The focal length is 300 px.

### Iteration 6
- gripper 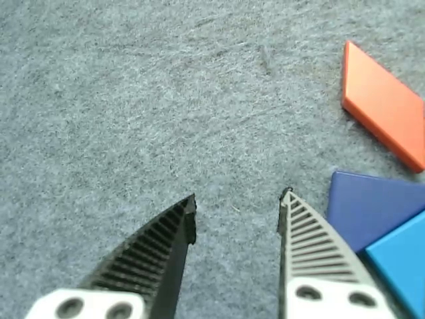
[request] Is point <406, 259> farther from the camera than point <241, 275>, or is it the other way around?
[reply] point <241, 275>
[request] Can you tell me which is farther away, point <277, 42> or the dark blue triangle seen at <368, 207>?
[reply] point <277, 42>

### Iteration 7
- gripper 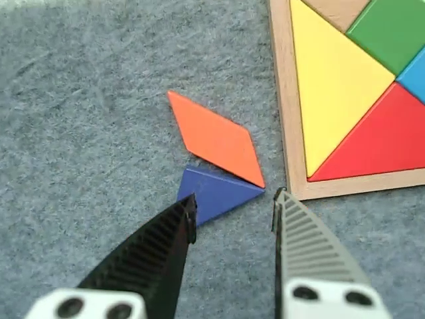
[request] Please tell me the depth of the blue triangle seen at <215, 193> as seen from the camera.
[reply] around 16.9 cm
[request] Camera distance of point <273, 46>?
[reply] around 15.7 cm
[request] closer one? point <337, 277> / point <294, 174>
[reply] point <337, 277>
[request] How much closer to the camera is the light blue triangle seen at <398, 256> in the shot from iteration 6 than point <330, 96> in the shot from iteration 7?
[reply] 3.0 cm
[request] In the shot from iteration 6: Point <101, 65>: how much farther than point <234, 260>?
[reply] around 5.2 cm
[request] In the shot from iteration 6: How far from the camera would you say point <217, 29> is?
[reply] around 18.8 cm
